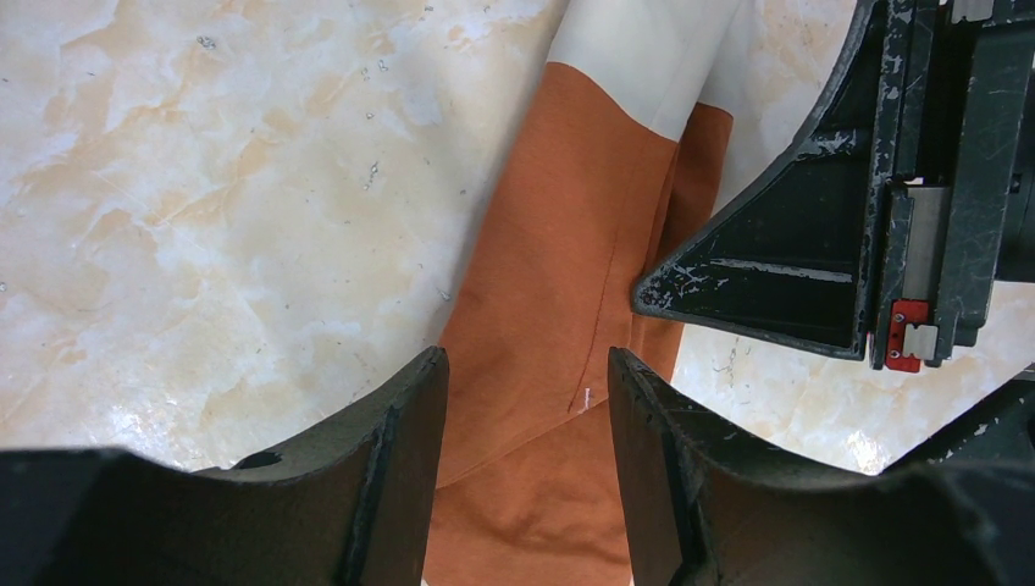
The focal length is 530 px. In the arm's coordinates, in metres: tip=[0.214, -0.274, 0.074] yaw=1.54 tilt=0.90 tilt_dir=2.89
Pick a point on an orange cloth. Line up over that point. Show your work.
Orange cloth: pixel (605, 192)
Going straight down, the gripper lands at: (492, 346)
Gap right in the image: about 0.044 m
Gap up in the image: about 0.058 m
Image right, in the arm's axes = (cos(yaw), sin(yaw)) = (cos(1.54), sin(1.54)) = (0.031, 1.000)
Image up, in the arm's axes = (-sin(yaw), cos(yaw)) = (-1.000, 0.031)
Move = gap right * image right + gap up * image up = 0.044 * (0.031, 1.000) + 0.058 * (-1.000, 0.031) = (-0.057, 0.046) m
New position = tip + move = (0.214, -0.274) + (-0.057, 0.046) = (0.157, -0.228) m
Length of the move = sqrt((-0.057)^2 + 0.046^2) = 0.073 m
Lined up before the move (within 0.02 m)? 0.073 >= 0.02, so no
